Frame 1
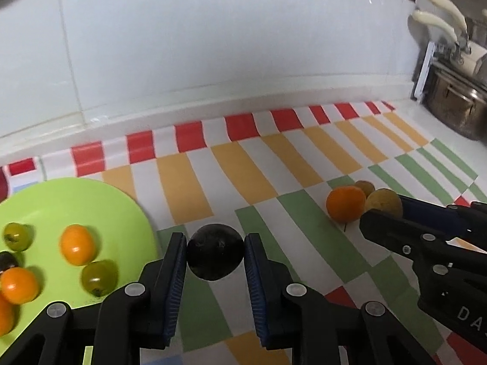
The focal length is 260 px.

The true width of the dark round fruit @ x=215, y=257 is 1 in.
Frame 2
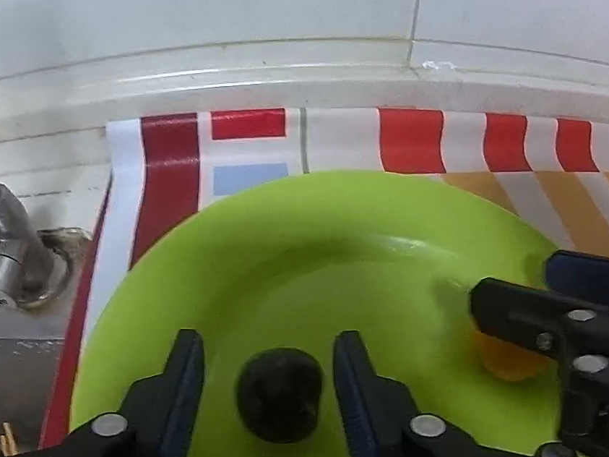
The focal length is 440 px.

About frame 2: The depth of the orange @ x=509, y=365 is 6 in.
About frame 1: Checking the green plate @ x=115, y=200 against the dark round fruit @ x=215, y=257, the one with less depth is the dark round fruit.
